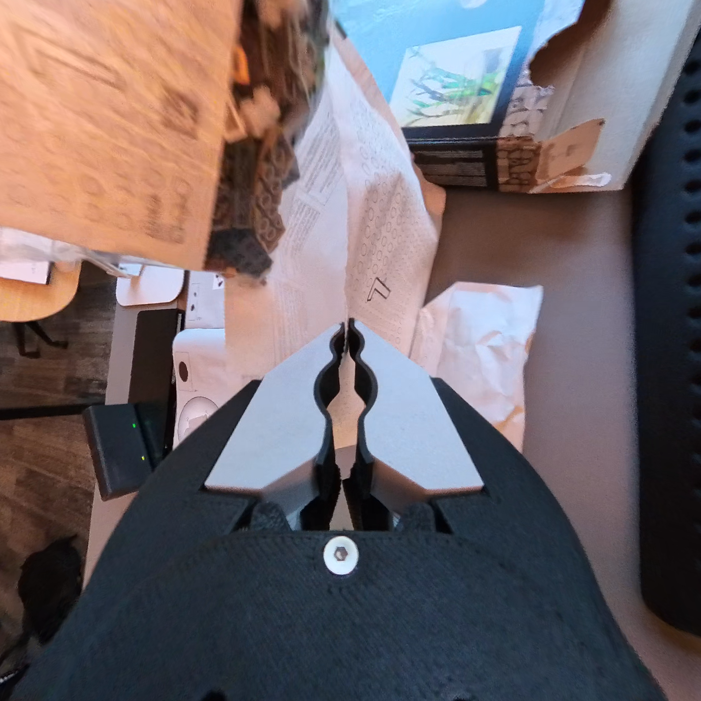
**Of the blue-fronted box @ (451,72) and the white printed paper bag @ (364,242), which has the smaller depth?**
the white printed paper bag

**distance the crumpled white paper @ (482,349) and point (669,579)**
18.2 cm

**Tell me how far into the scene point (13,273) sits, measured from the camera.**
28.6 cm

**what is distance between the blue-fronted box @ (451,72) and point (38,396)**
296.0 cm

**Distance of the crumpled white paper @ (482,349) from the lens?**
23.3 cm

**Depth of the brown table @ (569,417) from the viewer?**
22.9 cm

